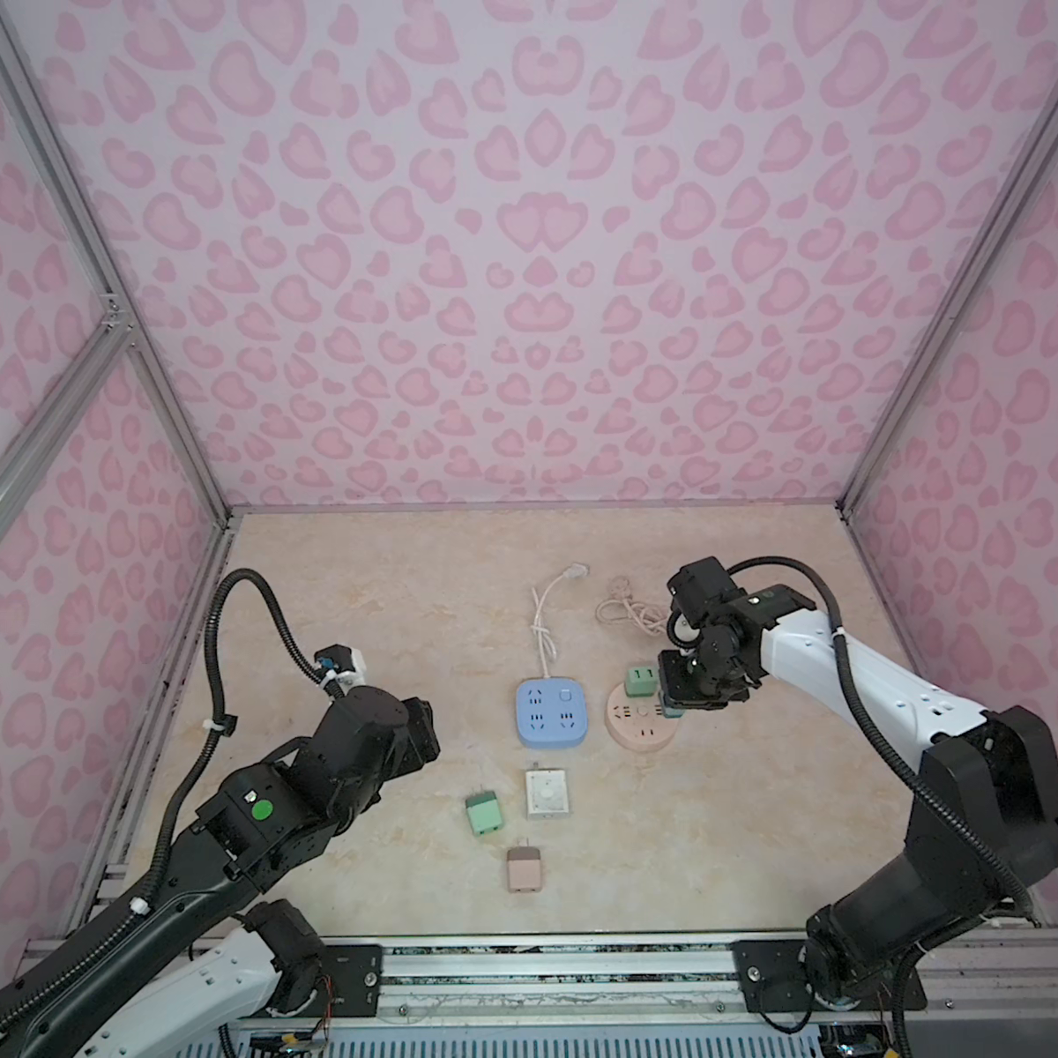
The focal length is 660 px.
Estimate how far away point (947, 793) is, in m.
0.442
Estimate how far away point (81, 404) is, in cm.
82.1
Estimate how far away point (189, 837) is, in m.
0.492
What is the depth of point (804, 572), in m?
0.730
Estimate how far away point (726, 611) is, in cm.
64.2
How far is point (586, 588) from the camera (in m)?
1.107
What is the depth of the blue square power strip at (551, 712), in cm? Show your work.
Opposite edges: (551, 676), (551, 748)
Physical size: about 10.2 cm
Apparent size = 748 - 676 = 72 px
Distance = focal length * physical size / apparent size = 660 * 10.2 / 72 = 93.5 cm
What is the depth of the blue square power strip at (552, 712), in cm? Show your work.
Opposite edges: (516, 712), (587, 712)
Physical size: about 10.1 cm
Apparent size = 587 - 516 = 71 px
Distance = focal length * physical size / apparent size = 660 * 10.1 / 71 = 93.9 cm
